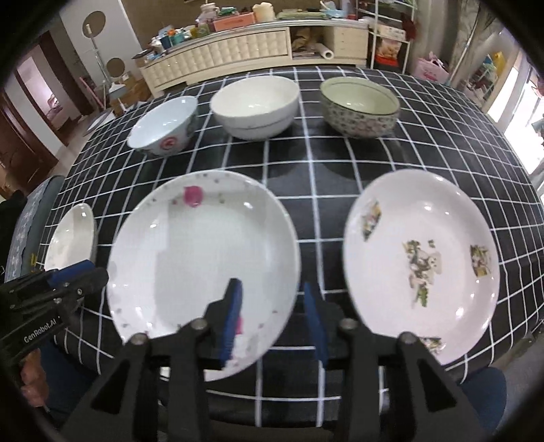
I need to know which of point 445,174 and the green-patterned plate near 418,258 is farther from the camera.
point 445,174
Along the optical axis, what's the offset from the pink-flower plate near 204,269 to point 177,158 in centimeters?
around 8.0 cm
Point 253,63 — depth in centimeters?
around 113.6 cm
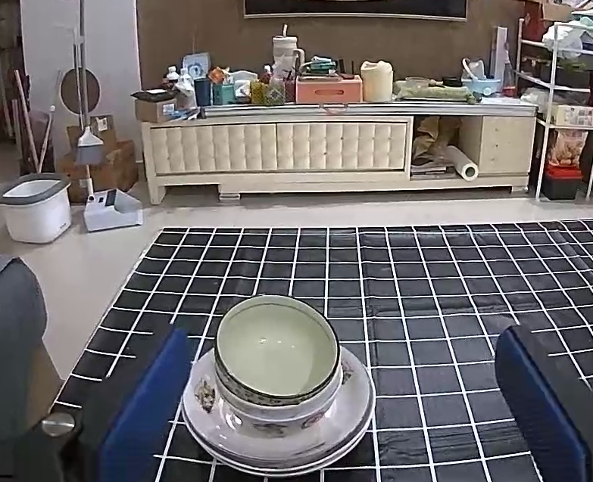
I need to know which of the bench near 485,299 and the bowl near 275,356 is farther from the camera.
the bench
Along the optical axis, what's the offset from point 403,258 to point 495,20 in centimeters?
around 117.5 cm
Point 154,225 — depth in centimeters?
around 180.3 cm
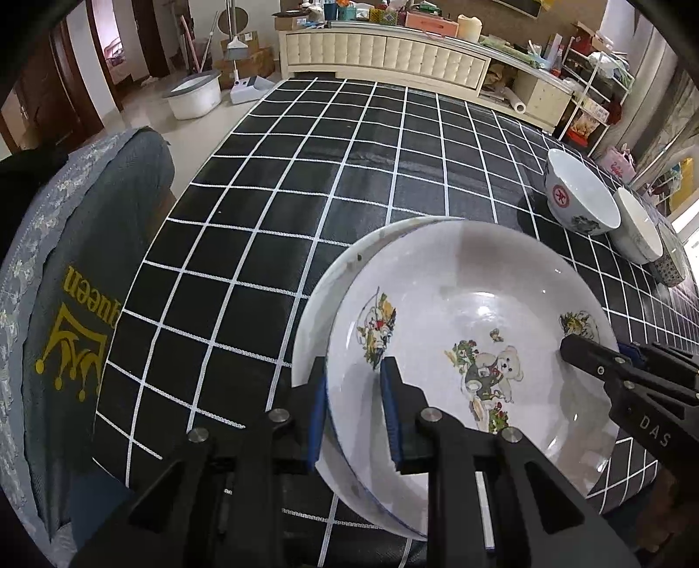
I need to know which of the white plastic washtub near 194,94 and point 503,105 is farther from the camera.
point 503,105
Point 538,368 — depth in centimeters?
around 12.9 cm
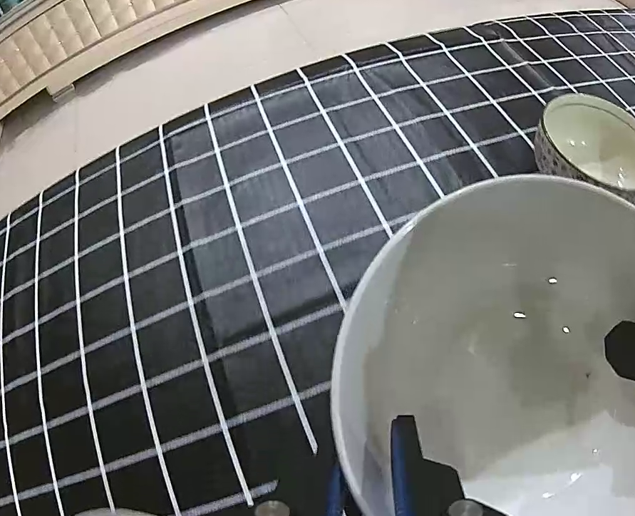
I need to know which of the white bowl near 524,361 and point 38,345 is farther from the camera.
point 38,345
Point 517,436 — depth in centimeters?
around 12.3 cm
